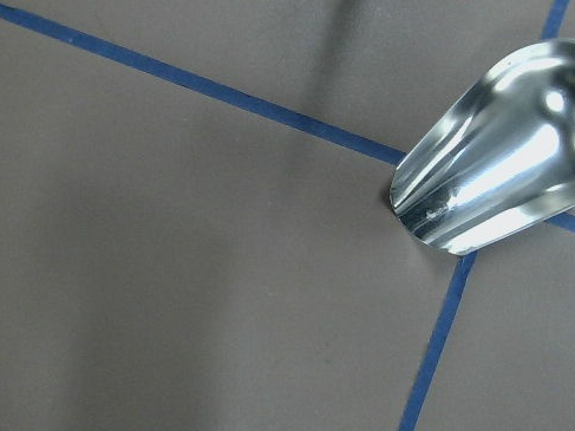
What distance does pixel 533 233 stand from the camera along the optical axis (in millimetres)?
358

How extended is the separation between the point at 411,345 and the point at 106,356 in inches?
7.66

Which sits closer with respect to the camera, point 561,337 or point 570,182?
point 570,182

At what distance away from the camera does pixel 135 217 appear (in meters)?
0.346

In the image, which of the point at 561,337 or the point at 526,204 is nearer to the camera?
the point at 526,204

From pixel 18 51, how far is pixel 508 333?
362 mm

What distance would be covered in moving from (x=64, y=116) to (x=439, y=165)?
0.778ft

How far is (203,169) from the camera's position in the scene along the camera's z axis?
1.140ft

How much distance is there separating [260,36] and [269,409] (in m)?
0.239

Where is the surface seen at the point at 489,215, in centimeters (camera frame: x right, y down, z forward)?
(12.3, 0.0, 33.6)

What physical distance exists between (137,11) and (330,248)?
0.641 feet

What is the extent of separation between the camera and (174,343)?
34.8 cm

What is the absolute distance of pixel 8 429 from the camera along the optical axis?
0.343 meters

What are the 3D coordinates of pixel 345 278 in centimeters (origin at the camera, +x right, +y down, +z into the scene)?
(3.7, 4.0, 35.2)

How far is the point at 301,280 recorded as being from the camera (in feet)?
1.151

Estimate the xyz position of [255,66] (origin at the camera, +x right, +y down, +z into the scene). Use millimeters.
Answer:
(-20, -95, 348)

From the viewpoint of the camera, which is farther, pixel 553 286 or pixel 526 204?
pixel 553 286

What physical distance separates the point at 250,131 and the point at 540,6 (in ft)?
0.674

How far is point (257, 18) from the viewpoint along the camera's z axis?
1.142 ft

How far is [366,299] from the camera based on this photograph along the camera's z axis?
1.157 ft

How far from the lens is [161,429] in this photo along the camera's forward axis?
1.141 ft
